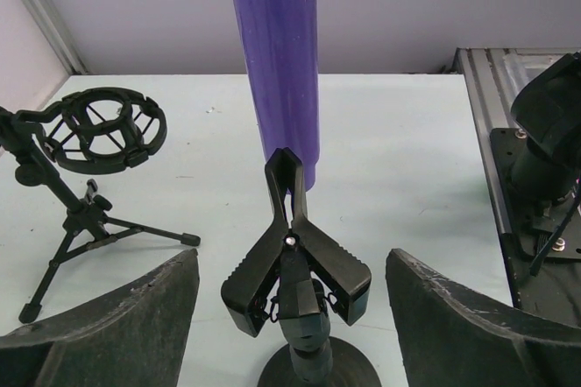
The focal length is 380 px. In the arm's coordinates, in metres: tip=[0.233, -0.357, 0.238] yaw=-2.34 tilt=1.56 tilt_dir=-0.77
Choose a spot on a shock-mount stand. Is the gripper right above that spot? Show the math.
Shock-mount stand: at (5, 129)
Spot straight below the gripper: (292, 258)
Error right in the image ≈ -0.237 m
Error up in the image ≈ 0.162 m
Image right, in the arm's axes = (cos(yaw), sin(yaw)) = (cos(-2.34), sin(-2.34)) = (-0.696, -0.718)
Image up, in the arm's axes = (-sin(yaw), cos(yaw)) = (0.718, -0.696)
Move = error right · image right + error up · image up = -0.237 · (-0.696, -0.718) + 0.162 · (0.718, -0.696) = (0.281, 0.057) m
Goal = tip + move = (0.233, -0.357) + (0.281, 0.057) = (0.514, -0.300) m
Distance to move = √(0.281² + 0.057²) = 0.287 m
Lined up (within 0.02 m)? 0.287 ≥ 0.02, so no
